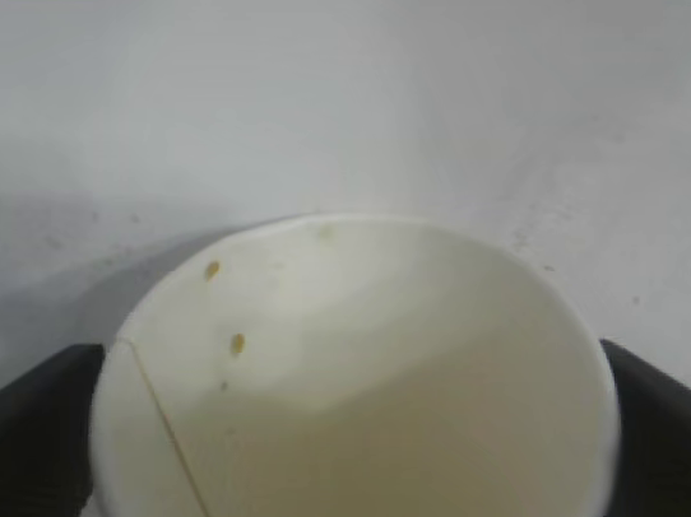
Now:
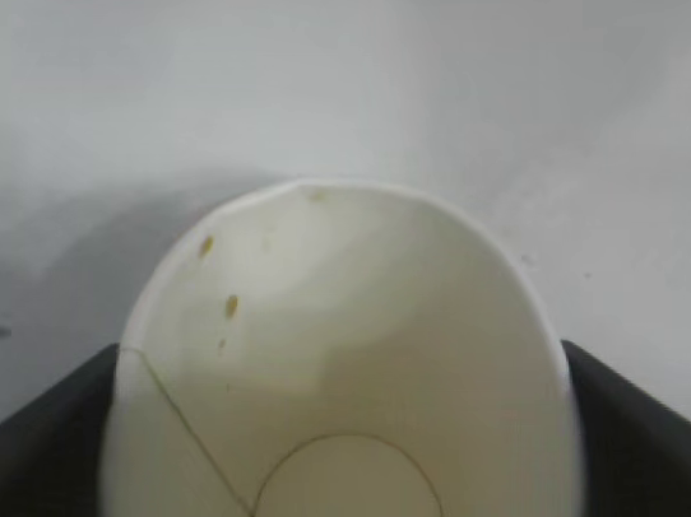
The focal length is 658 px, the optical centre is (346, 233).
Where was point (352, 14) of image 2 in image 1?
[331, 6]
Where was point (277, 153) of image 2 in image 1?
[257, 172]
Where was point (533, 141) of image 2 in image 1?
[556, 141]
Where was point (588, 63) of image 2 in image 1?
[616, 43]
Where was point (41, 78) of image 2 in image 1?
out of view
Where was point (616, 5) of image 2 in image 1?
out of view
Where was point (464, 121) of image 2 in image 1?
[472, 122]
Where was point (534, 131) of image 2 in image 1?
[556, 129]
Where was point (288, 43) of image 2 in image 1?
[259, 45]
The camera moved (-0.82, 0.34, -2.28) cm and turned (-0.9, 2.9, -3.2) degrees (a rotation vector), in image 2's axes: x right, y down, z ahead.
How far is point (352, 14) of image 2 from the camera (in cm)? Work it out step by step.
Same point in image 1: (331, 6)
Lens distortion: small
With the camera's turn undone = (331, 6) rotated by (0.9, -2.9, 3.2) degrees = (311, -8)
Parallax in x = 311 - 352 = -41 px
Pixels from centre = 311 - 346 = -35 px
Depth = (focal length * move right - pixels from centre * move ahead) / parallax = (658 * (-0.82) - (-35) * (-2.28)) / (-41) = (-539.56 - 79.8) / (-41) = -619.36 / (-41) = 15.1 cm
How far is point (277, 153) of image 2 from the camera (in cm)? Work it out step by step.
Same point in image 1: (257, 172)
Lens distortion: small
With the camera's turn undone = (257, 172) rotated by (0.9, -2.9, 3.2) degrees = (227, 155)
Parallax in x = 227 - 277 = -50 px
Pixels from centre = 227 - 346 = -119 px
Depth = (focal length * move right - pixels from centre * move ahead) / parallax = (658 * (-0.82) - (-119) * (-2.28)) / (-50) = (-539.56 - 271.32) / (-50) = -810.88 / (-50) = 16.2 cm
